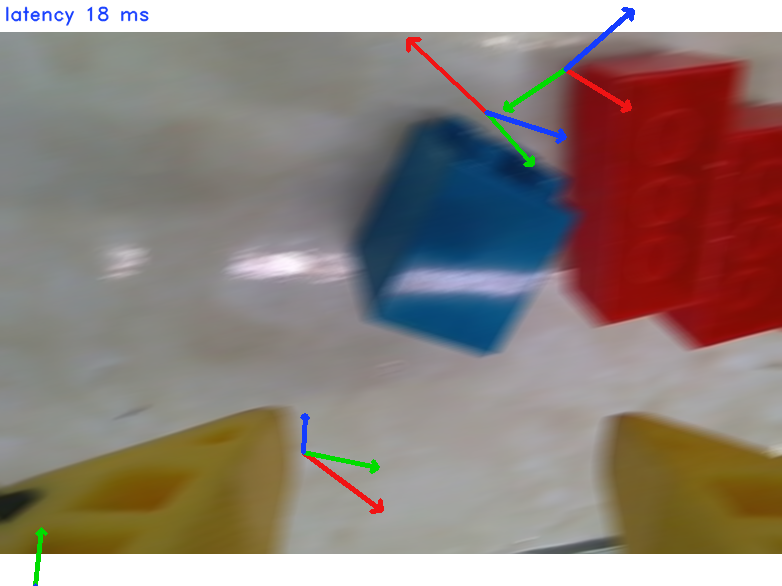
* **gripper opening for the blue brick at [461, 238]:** 1.7 inches
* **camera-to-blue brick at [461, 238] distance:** 4.5 inches
